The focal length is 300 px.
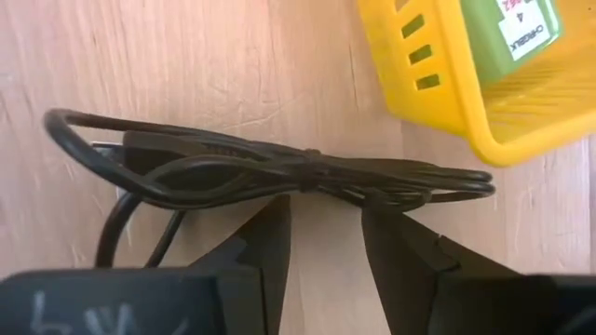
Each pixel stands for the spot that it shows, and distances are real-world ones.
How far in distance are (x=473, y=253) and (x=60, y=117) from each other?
0.388 ft

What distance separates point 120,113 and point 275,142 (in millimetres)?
52

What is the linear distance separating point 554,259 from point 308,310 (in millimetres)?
119

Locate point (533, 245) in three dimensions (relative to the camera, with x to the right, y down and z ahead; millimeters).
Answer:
(108, 35, 137)

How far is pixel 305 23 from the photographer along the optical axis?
110 millimetres

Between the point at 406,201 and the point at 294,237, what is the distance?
44 mm

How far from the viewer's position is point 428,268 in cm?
6.7

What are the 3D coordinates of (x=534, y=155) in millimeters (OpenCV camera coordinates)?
(55, -3, 69)

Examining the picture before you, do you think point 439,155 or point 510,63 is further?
point 439,155

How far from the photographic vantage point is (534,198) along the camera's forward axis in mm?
136

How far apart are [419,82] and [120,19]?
0.313ft

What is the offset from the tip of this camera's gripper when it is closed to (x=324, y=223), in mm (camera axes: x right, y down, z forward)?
(0, 2, 4)

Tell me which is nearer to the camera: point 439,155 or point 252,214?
point 252,214

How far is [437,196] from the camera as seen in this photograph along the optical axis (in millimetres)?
122

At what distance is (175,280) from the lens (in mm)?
35

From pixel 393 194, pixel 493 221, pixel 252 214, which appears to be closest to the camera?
pixel 252 214

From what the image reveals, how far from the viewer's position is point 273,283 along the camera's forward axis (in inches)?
3.00

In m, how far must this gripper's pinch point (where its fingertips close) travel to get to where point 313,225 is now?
0.006

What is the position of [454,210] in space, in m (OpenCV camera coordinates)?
(0.067, 0.018, 0.127)

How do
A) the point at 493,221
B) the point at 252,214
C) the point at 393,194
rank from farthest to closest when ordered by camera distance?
the point at 493,221 > the point at 393,194 > the point at 252,214

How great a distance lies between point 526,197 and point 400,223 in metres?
0.089

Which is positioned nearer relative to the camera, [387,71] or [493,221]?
[387,71]

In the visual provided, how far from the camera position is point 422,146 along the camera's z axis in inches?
4.82

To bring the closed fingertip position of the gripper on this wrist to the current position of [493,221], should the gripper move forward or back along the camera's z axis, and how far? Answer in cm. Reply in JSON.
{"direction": "forward", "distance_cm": 2.2}

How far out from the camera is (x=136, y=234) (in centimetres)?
10.0

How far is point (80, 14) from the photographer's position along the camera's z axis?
0.095m

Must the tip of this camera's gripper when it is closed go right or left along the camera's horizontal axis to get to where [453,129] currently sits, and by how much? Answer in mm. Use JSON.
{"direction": "right", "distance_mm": 28}
